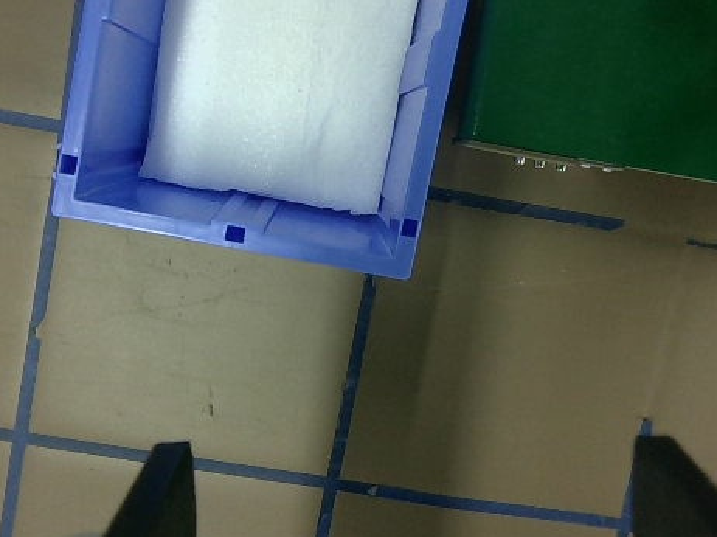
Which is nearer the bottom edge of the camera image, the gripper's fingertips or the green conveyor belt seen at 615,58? the gripper's fingertips
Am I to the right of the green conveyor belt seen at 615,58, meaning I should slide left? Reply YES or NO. NO
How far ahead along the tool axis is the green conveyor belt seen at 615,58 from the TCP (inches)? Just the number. 12.7
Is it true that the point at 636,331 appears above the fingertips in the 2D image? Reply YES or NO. YES
